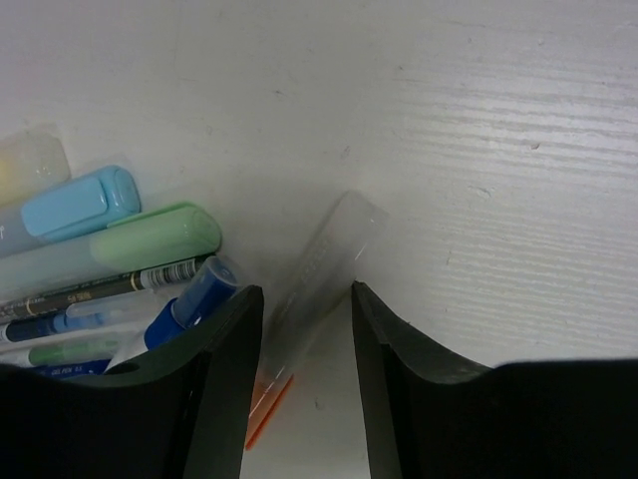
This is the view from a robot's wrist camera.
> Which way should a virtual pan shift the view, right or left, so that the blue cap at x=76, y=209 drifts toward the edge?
right
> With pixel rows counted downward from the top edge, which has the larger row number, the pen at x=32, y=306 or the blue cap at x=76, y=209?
the pen
